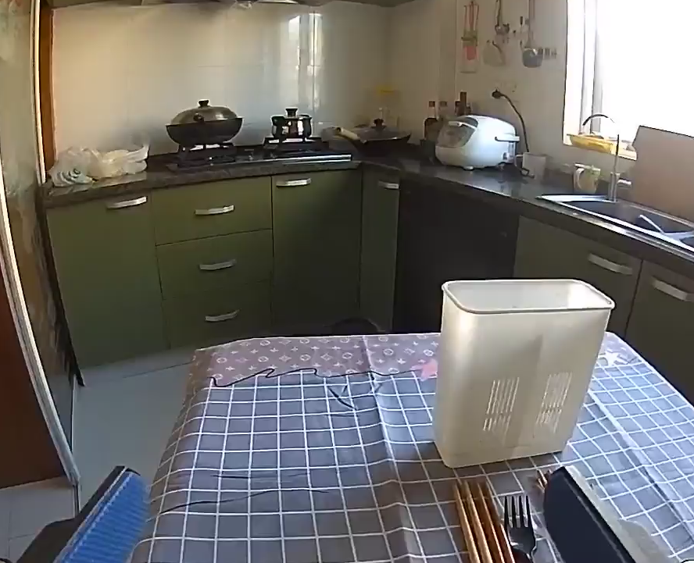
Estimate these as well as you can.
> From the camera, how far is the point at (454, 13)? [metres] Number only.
2.02
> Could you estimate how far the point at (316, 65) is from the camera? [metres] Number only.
2.27
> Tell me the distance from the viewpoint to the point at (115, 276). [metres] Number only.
1.65
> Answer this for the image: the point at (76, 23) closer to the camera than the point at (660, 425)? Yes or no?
no
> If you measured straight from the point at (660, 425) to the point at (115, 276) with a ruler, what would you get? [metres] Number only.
1.73
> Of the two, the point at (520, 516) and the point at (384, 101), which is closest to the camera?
point at (520, 516)
